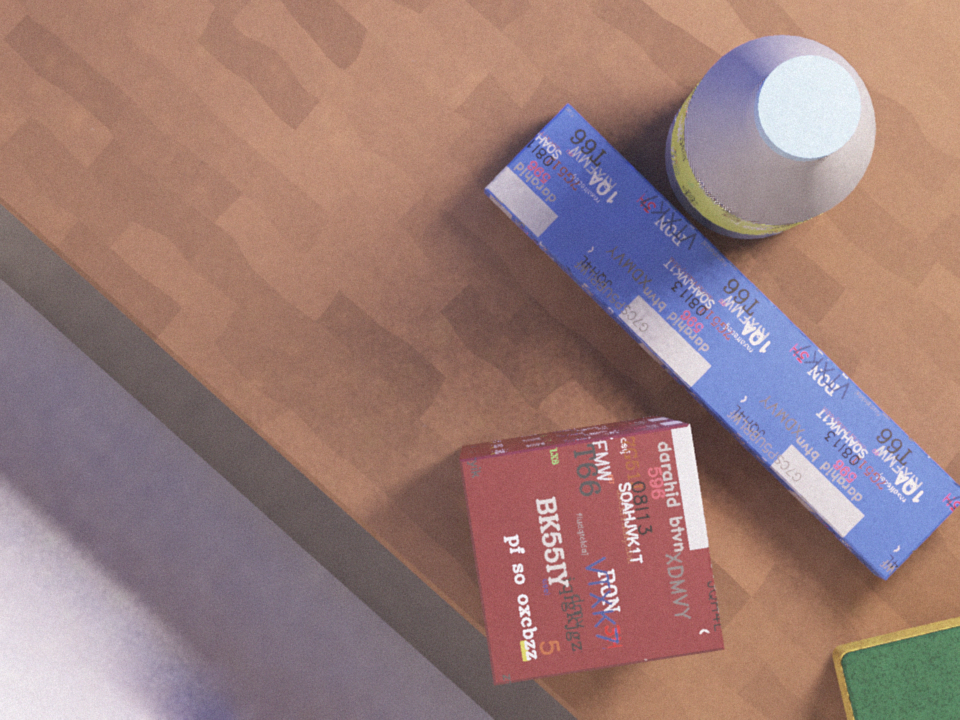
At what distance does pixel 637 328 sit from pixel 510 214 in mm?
60

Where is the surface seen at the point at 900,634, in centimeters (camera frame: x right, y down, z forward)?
(14.9, 9.7, 123.1)

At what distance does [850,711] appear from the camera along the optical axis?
4.010ft

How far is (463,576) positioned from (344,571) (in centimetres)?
93.2

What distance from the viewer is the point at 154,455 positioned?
1.944m

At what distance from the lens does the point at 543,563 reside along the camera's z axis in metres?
1.048

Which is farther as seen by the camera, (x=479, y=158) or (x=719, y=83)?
(x=479, y=158)

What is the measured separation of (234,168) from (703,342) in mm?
181

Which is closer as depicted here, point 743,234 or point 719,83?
point 719,83

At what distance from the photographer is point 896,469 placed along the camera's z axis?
47.68 inches

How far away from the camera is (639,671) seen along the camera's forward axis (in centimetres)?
124.6

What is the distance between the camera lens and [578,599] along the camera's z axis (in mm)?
1048

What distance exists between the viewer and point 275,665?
1.529 meters

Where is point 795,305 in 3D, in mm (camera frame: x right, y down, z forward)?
(113, -20, 1246)

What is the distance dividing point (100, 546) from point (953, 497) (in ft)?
1.255

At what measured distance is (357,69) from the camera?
4.090ft

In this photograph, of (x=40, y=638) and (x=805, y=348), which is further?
(x=805, y=348)
